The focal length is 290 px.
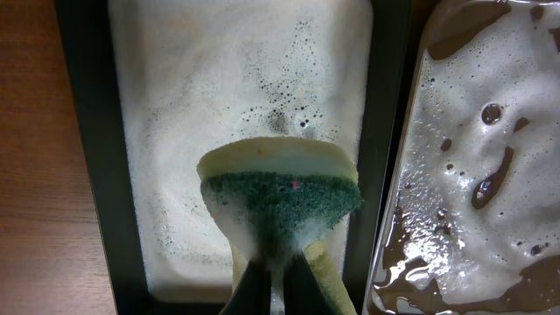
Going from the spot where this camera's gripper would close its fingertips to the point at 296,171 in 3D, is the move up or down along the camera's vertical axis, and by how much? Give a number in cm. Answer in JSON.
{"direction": "up", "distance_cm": 2.9}

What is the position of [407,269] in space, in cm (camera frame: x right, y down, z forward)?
(11.5, 10.1, 25.6)

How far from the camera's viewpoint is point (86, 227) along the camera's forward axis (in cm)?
23.5

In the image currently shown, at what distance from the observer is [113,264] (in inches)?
8.04

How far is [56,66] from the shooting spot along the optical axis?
19.5 cm

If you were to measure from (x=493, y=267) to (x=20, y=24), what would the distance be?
16.52 inches

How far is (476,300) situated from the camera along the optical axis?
0.885 feet

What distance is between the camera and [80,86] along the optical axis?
0.166m

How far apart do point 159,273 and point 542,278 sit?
1.152 feet

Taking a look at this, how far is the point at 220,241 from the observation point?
239 millimetres

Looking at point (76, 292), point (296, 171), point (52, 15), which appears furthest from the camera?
point (76, 292)

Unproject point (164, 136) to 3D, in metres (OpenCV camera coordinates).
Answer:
(-0.086, -0.016, 0.210)

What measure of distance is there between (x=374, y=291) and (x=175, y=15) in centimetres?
28.0

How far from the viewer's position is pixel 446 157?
22.2cm

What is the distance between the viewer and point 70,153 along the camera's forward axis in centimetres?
21.5

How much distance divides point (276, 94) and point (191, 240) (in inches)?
5.50

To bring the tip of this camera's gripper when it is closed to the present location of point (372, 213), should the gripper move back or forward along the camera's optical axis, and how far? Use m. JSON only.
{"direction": "forward", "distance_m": 0.117}

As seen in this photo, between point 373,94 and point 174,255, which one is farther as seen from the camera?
point 174,255

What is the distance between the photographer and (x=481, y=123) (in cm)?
21.4

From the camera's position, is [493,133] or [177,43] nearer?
[177,43]

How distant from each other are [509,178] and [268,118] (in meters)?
0.202

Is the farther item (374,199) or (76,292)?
(76,292)

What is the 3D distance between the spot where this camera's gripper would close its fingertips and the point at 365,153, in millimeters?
138

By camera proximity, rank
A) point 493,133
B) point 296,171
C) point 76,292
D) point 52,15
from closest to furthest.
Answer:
point 296,171 → point 52,15 → point 493,133 → point 76,292

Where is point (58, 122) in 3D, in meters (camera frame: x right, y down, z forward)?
(-0.164, -0.027, 0.207)

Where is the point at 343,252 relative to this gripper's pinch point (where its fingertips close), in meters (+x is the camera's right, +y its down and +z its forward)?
(0.055, 0.048, 0.150)

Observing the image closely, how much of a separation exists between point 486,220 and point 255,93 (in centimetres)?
22.3
